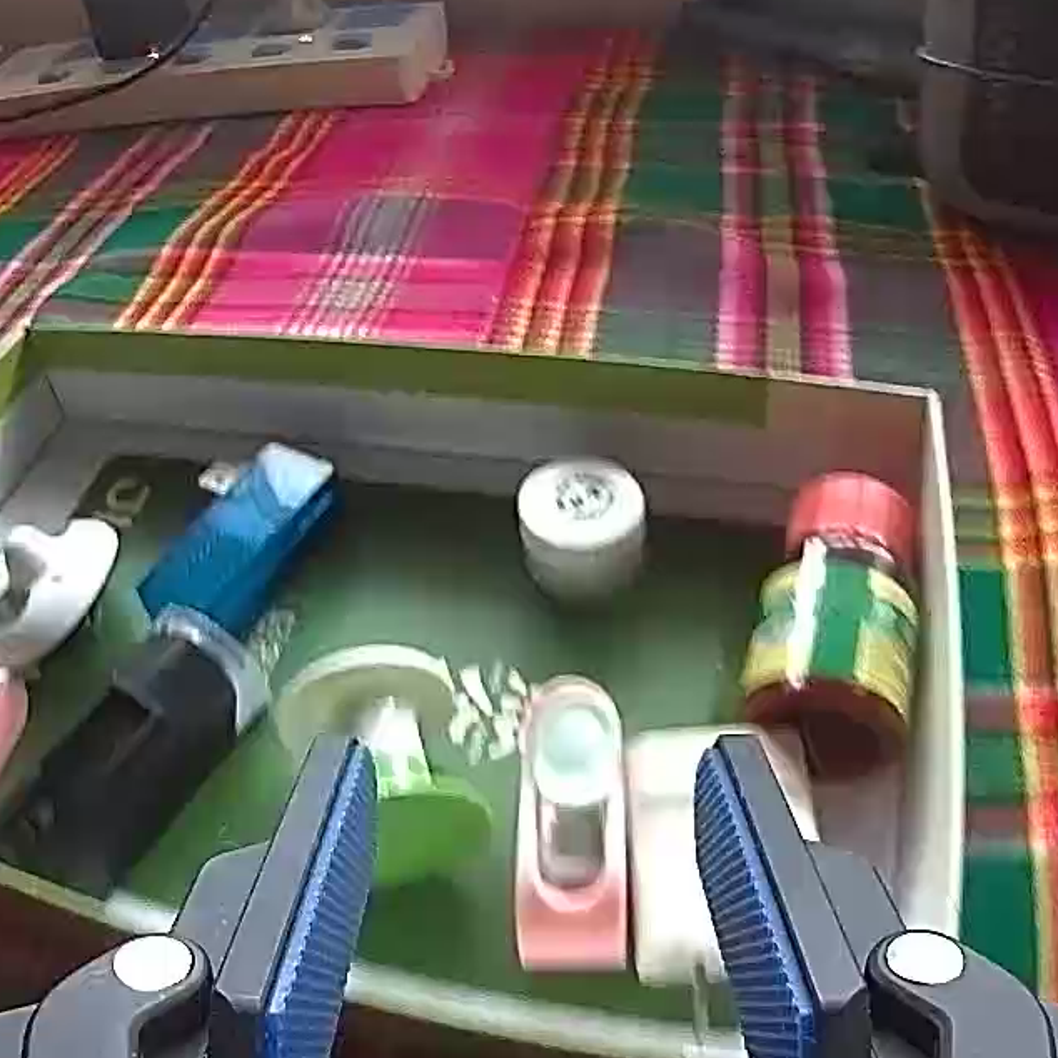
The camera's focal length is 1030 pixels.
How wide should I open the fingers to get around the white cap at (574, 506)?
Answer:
26 mm.
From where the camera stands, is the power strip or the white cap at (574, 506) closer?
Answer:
The white cap.
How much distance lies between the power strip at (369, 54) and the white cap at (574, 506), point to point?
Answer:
294 mm.
